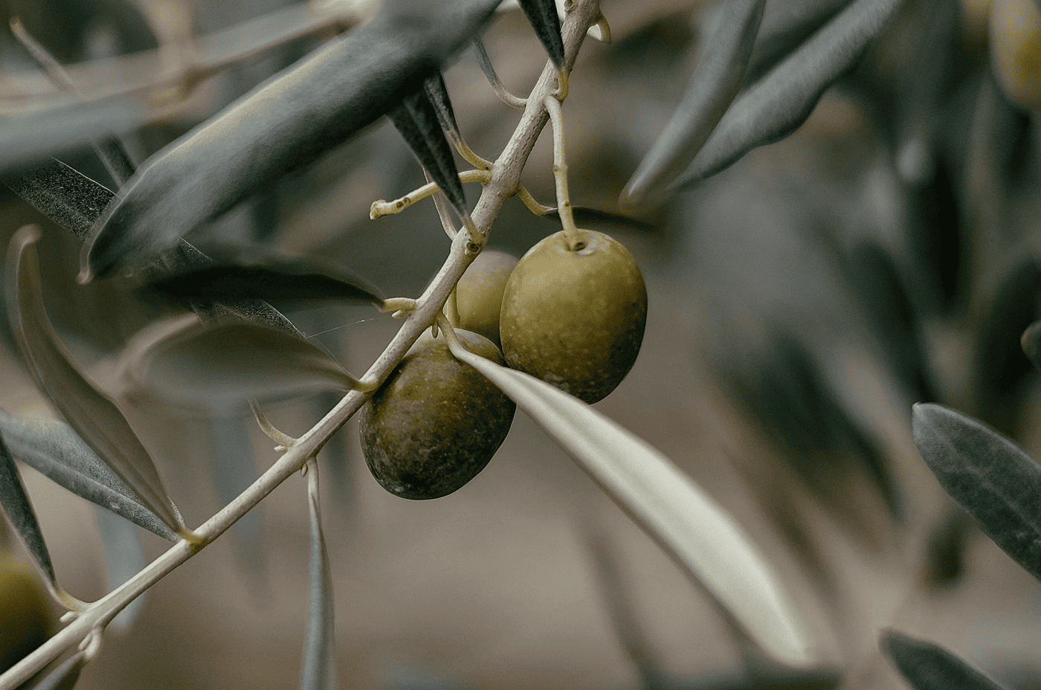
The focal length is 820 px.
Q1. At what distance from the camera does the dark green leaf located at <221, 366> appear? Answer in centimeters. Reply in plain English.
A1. 9.7 centimetres from the camera.

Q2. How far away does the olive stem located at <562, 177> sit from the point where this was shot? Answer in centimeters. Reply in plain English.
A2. Somewhere near 11.2 centimetres.

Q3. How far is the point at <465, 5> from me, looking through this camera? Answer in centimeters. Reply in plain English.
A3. Somewhere near 8.9 centimetres.

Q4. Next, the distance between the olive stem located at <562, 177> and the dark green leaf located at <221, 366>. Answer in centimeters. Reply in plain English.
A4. That's roughly 5.1 centimetres.

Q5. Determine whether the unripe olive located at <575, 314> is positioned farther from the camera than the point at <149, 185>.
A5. yes

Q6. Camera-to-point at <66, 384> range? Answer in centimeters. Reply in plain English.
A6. Roughly 10.3 centimetres from the viewpoint.

